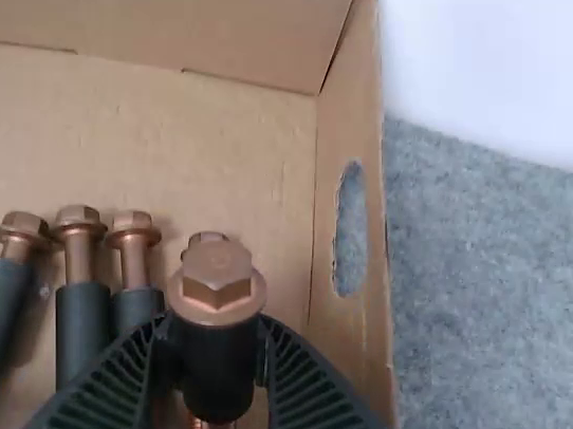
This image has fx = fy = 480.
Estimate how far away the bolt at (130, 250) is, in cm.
17.6
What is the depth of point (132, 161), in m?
0.205
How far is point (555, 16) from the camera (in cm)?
19.0
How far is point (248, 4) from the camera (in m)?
0.197
